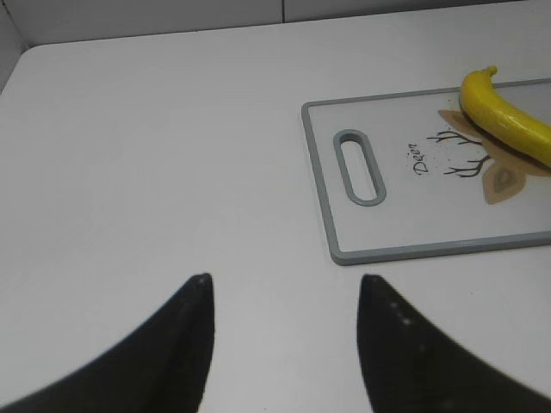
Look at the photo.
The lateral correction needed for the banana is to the right.
